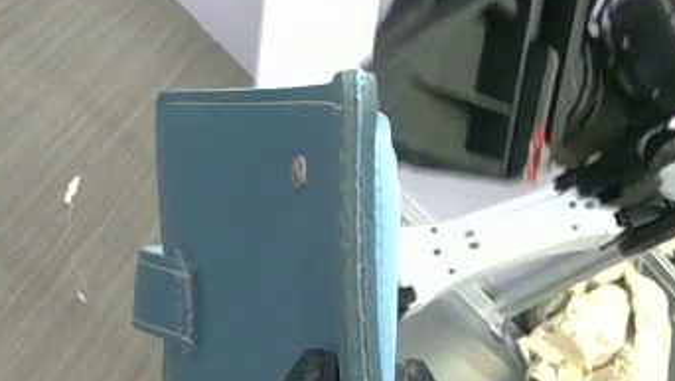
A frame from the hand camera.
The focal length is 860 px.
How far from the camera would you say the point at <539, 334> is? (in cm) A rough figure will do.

98

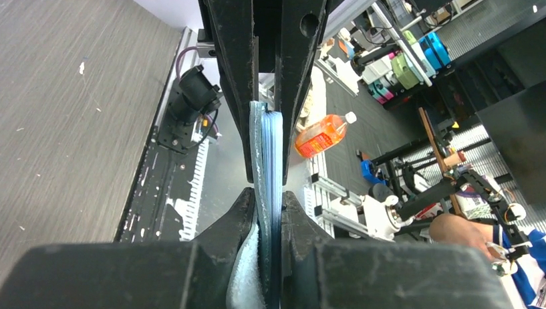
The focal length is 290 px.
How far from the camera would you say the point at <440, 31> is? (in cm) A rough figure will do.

467

